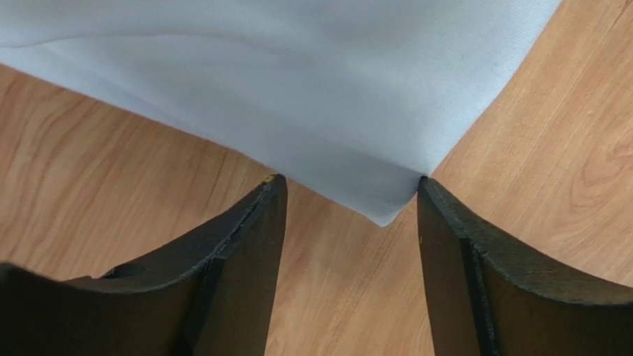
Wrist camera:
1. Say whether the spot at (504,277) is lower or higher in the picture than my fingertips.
lower
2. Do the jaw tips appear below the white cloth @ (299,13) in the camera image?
yes
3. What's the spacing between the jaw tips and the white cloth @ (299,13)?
about 5.9cm
